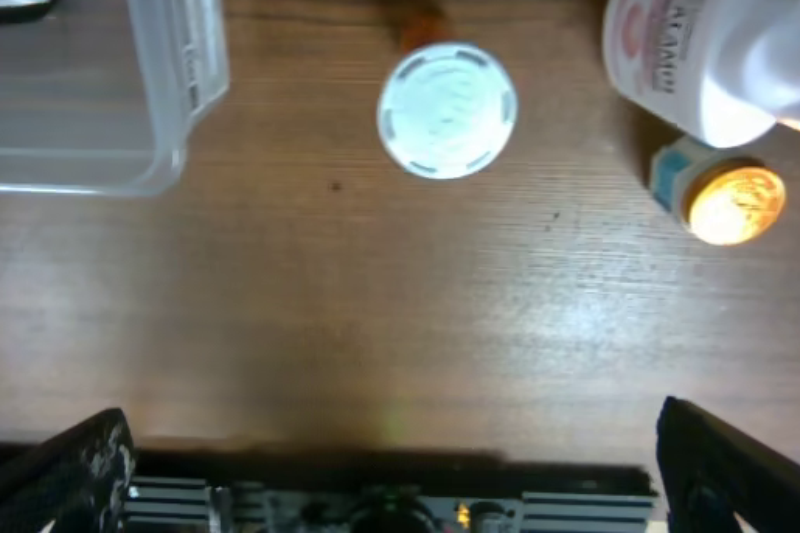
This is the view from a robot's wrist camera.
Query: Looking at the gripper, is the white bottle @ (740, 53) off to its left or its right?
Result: right
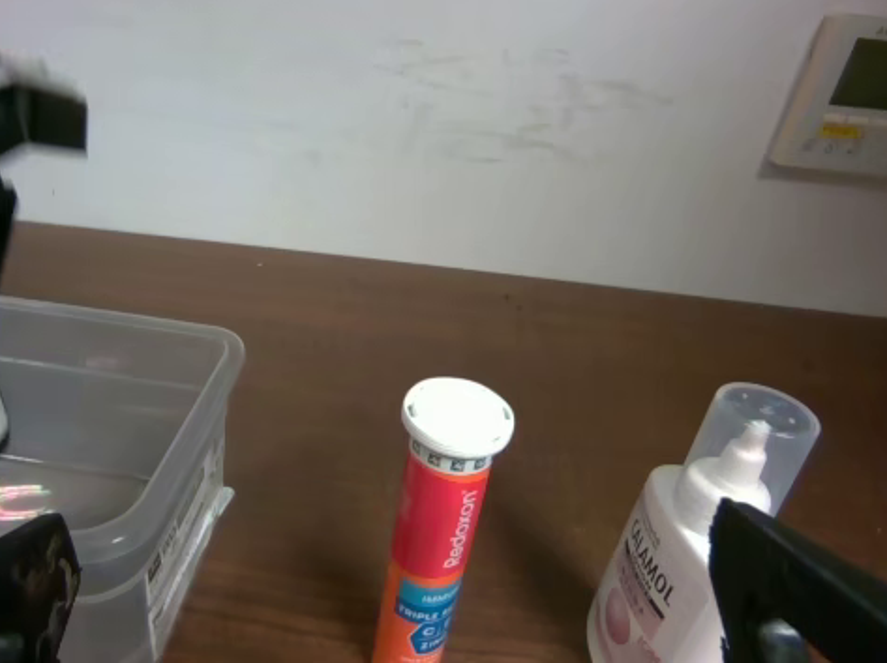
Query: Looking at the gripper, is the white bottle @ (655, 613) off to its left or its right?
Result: right
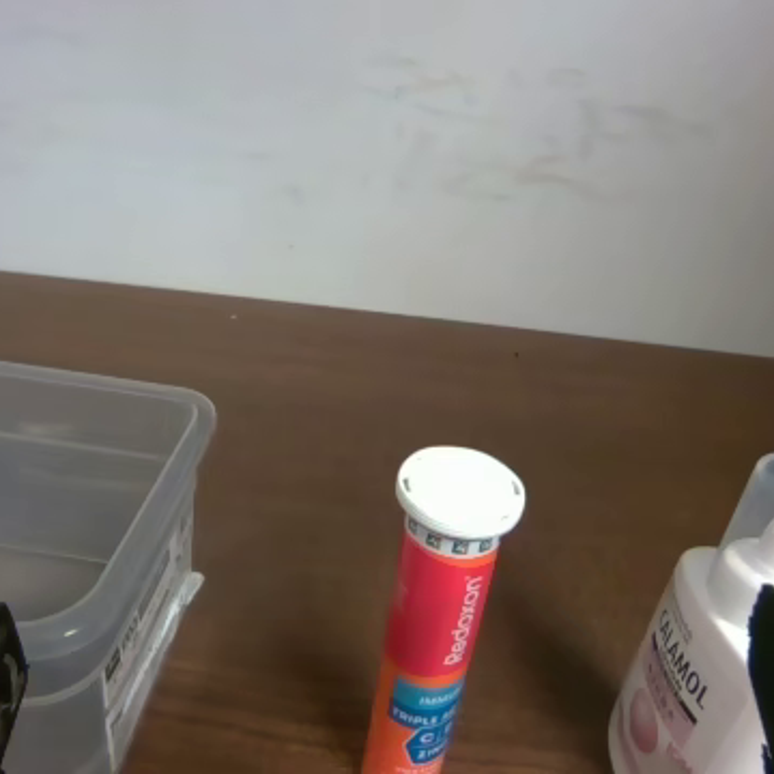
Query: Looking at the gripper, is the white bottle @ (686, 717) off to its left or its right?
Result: right
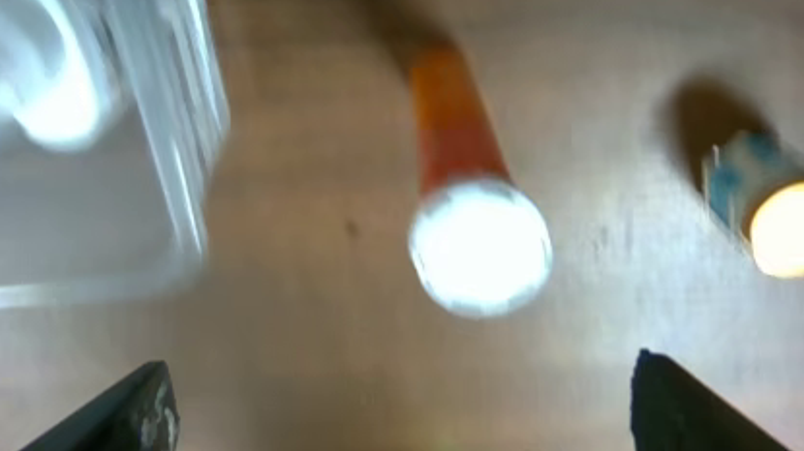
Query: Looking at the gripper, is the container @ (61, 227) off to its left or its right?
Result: left
